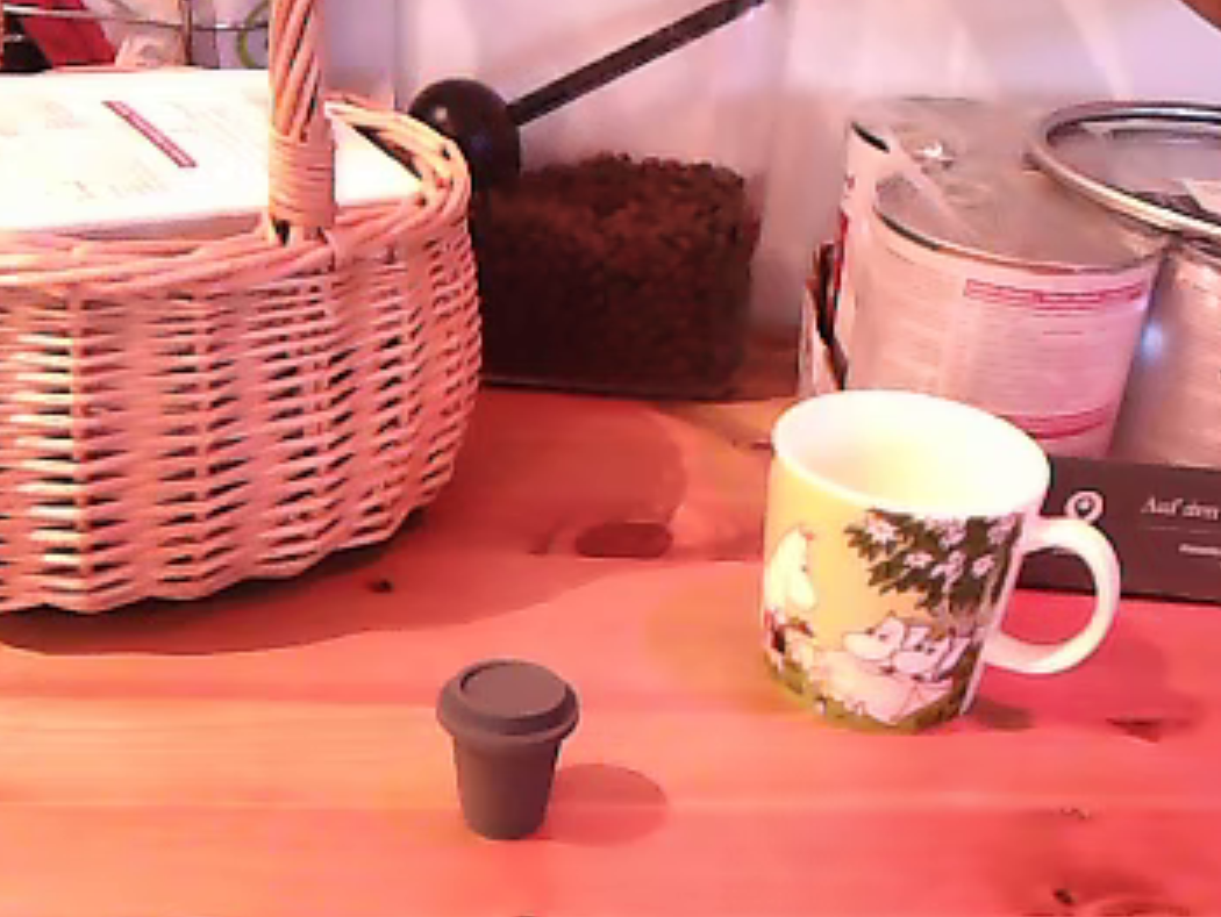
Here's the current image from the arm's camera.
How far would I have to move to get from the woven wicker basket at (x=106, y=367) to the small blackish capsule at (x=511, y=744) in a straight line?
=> Just about 15.1 cm.
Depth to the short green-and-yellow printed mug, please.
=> 43.9 cm or so.
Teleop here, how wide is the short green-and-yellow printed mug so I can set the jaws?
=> Just about 10.1 cm.
